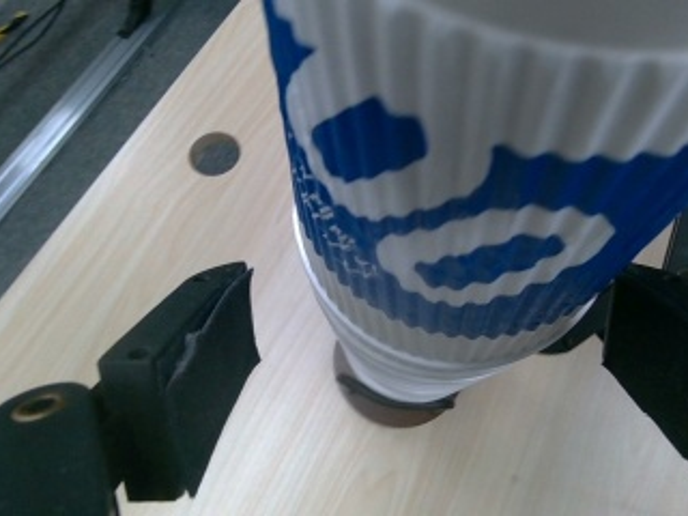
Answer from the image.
In this picture, how far from the camera is point 198,69?
(A) 31.0 inches
(B) 19.9 inches
(C) 12.8 inches
(D) 8.2 inches
B

Which is at less depth: point 123,46 or point 16,469?
(A) point 16,469
(B) point 123,46
A

Check which of point 170,121 and point 390,456 is farther from the camera.
(A) point 390,456
(B) point 170,121
B

When you look at this photo, can you tell me which of the two, point 117,67 or point 347,76, is positioned farther away from the camera that took it?
(A) point 117,67
(B) point 347,76
A

If you stretched a string from point 170,121 straight to point 390,456, how long would it be?
(A) 15.0 inches
(B) 5.7 inches
(C) 3.5 inches
(D) 9.3 inches
A

Q: distance between point 16,469 and point 123,46?
(A) 116.6 inches
(B) 59.4 inches
B

